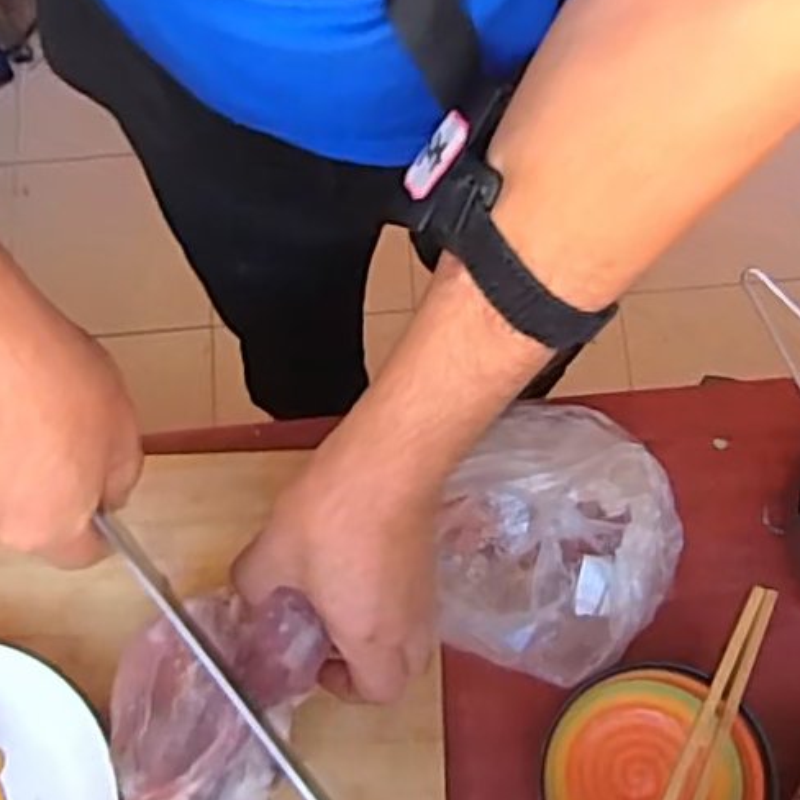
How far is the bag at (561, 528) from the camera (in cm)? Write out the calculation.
Edge pixels: (561, 403), (561, 689)
Actual span: about 15.7 cm
Apparent span = 689 - 403 = 286 px
Focal length: about 970 px
Depth = focal length * actual span / apparent span = 970 * 15.7 / 286 = 53.2 cm
